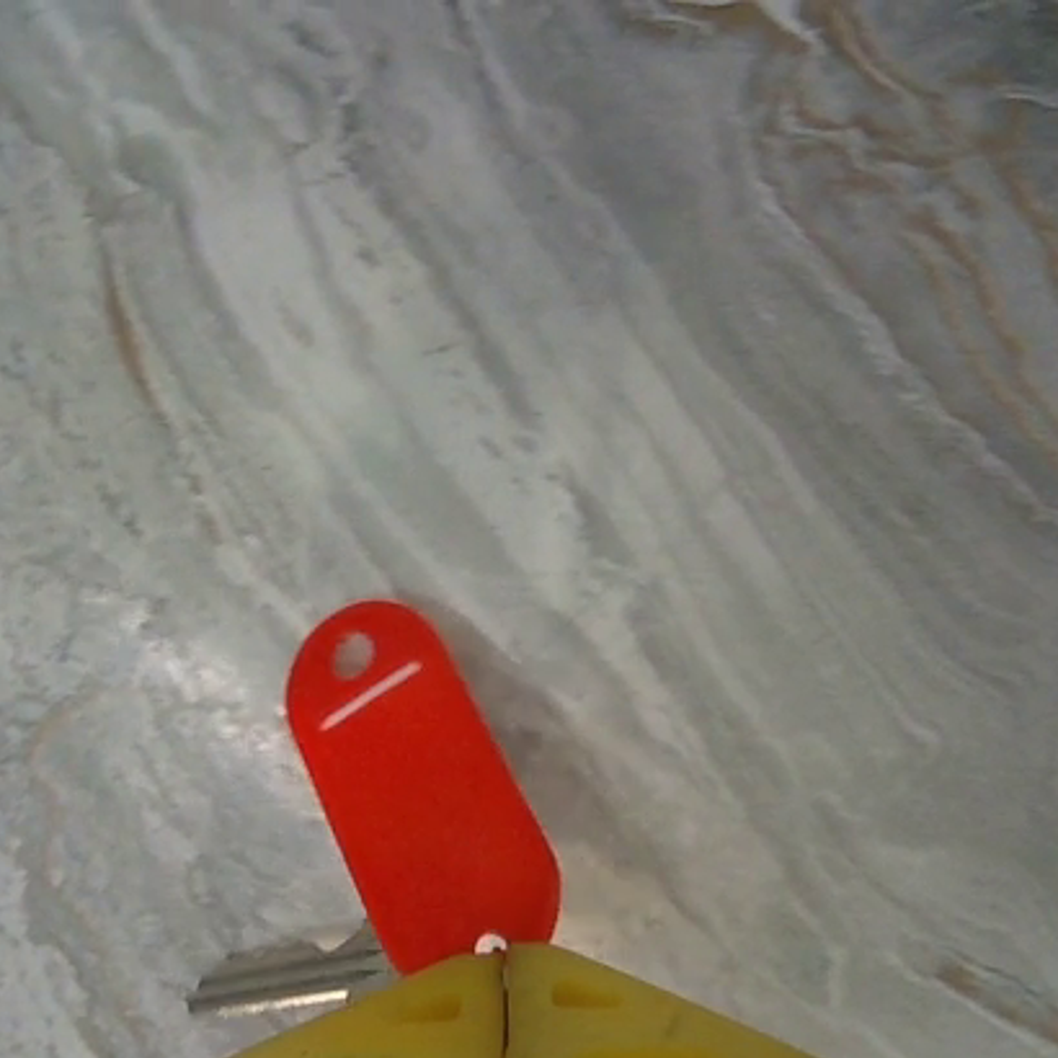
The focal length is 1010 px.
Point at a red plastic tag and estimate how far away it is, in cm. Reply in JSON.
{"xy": [447, 852], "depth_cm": 11.0}
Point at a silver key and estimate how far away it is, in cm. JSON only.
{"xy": [292, 974], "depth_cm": 13.1}
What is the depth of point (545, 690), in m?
0.12
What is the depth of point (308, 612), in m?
0.13
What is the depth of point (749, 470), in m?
0.11
